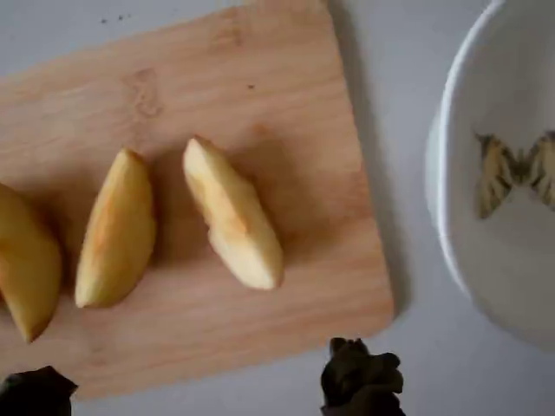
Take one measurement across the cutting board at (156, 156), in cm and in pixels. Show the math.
Real span ≈ 20.5 cm
Opposite edges: (130, 37), (205, 375)
Apparent span = √((205 - 130)² + (375 - 37)²) = 346 px
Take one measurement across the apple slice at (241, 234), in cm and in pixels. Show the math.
Real span ≈ 8.6 cm
Opposite edges: (195, 138), (267, 289)
Apparent span = √((267 - 195)² + (289 - 138)²) = 167 px
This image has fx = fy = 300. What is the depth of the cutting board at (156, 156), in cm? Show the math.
Distance from the camera = focal length · real span / apparent span = 300 · 20.5 / 346 = 17.8 cm
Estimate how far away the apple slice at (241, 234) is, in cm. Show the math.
Distance from the camera = focal length · real span / apparent span = 300 · 8.6 / 167 = 15.4 cm
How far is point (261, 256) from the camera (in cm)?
15.1
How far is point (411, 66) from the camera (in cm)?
16.8
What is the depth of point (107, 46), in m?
0.179
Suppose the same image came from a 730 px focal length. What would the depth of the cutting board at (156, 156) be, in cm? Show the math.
Distance from the camera = focal length · real span / apparent span = 730 · 20.5 / 346 = 43.3 cm
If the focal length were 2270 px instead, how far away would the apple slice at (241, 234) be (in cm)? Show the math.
Distance from the camera = focal length · real span / apparent span = 2270 · 8.6 / 167 = 116.9 cm
